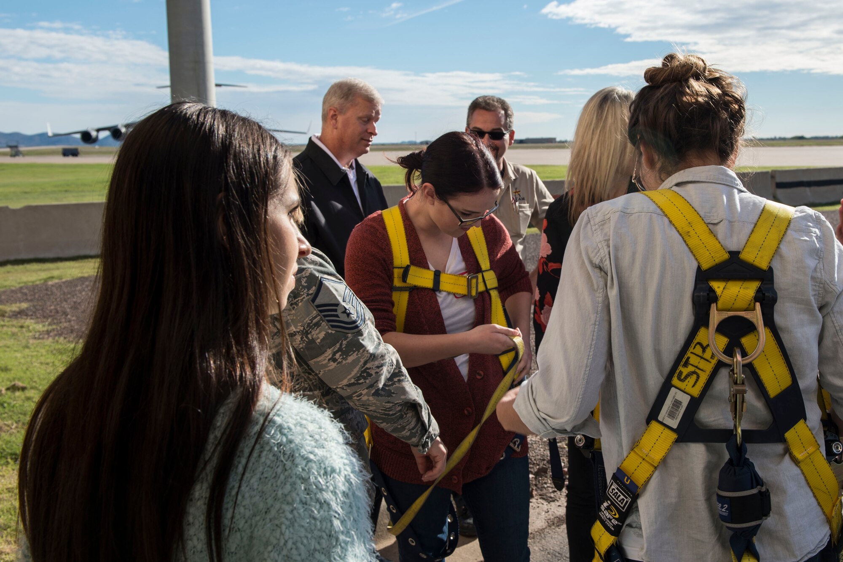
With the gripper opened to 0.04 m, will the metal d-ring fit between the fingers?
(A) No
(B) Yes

(A) No

